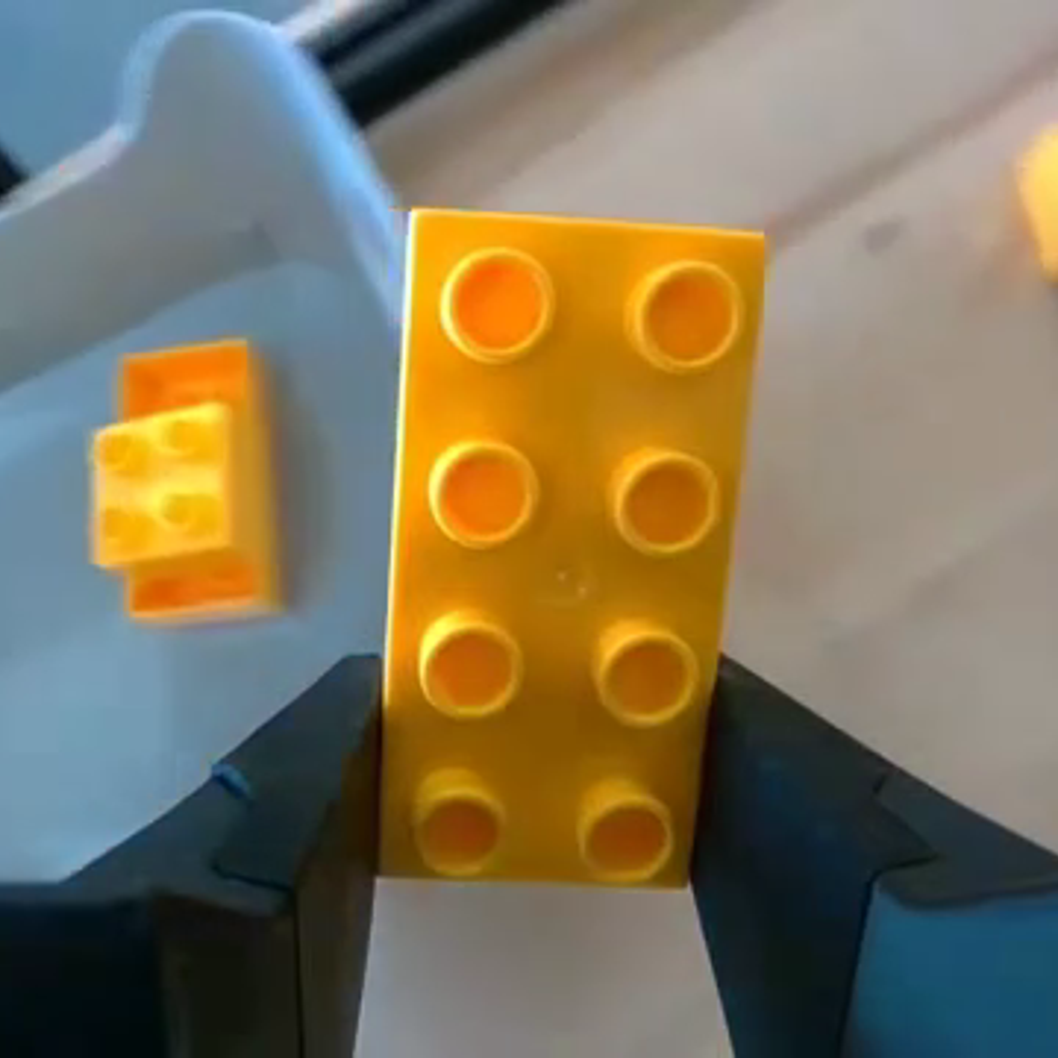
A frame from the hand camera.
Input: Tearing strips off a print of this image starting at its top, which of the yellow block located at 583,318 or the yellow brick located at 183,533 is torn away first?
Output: The yellow block
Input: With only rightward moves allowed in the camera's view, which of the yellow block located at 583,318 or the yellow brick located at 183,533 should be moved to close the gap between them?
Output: The yellow brick
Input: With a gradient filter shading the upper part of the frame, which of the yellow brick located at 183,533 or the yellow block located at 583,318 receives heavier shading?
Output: The yellow block
